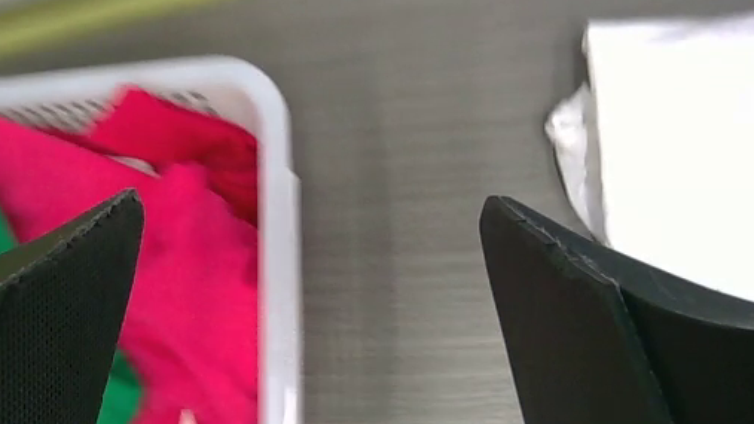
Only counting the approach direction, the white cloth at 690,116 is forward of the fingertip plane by 12.8 centimeters.
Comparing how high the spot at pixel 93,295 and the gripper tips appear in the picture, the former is lower.
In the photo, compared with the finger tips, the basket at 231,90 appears higher.
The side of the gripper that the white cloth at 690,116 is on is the right.
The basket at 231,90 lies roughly 16.7 centimeters from the fingertips.
